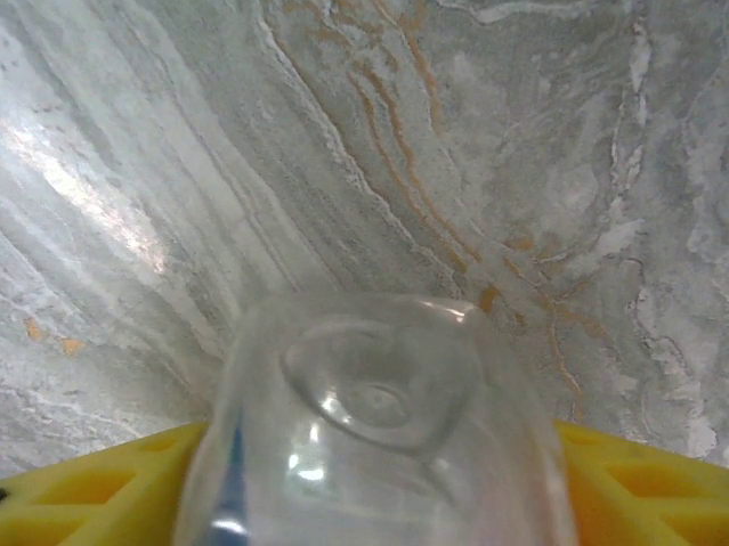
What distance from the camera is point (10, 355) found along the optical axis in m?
0.09

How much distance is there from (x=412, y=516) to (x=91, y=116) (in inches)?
3.42

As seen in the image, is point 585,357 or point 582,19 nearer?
point 582,19

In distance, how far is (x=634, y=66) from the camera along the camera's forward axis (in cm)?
7.7

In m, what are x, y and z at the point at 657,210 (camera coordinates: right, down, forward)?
(0.058, -0.012, 0.087)

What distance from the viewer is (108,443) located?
0.324 feet

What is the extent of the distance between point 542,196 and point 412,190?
0.03 m

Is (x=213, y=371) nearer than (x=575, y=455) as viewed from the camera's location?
No

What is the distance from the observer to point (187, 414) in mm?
97

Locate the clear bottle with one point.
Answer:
[374,422]

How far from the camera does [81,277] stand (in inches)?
3.35

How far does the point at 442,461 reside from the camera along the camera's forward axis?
79 mm

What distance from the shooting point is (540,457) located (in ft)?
0.27

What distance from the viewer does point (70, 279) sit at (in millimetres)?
85

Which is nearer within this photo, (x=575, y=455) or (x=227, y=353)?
(x=575, y=455)

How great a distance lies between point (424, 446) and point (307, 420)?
0.071 feet

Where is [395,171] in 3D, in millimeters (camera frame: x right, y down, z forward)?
(6, -19, 81)

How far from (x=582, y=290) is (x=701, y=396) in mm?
43
